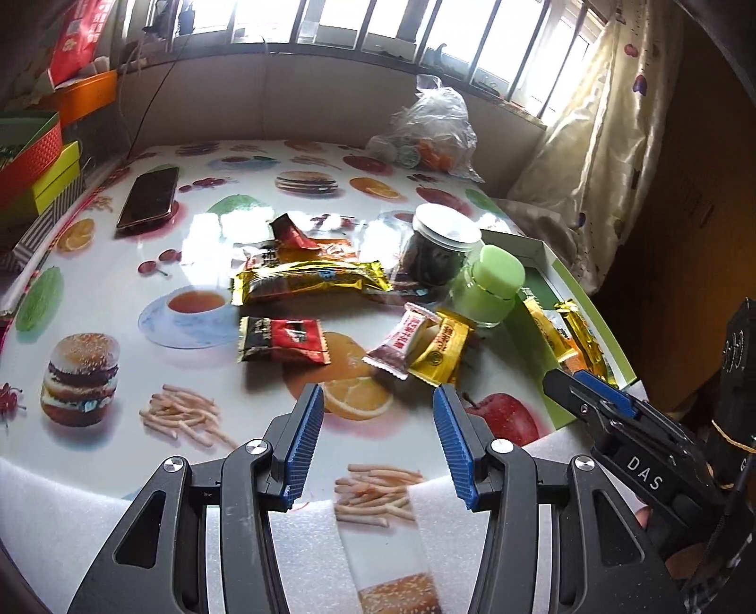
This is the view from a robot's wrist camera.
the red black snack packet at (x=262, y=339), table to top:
2 centimeters
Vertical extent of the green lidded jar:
6 centimeters
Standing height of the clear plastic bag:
18 centimeters
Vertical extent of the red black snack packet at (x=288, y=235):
3 centimeters
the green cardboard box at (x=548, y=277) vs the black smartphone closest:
The black smartphone
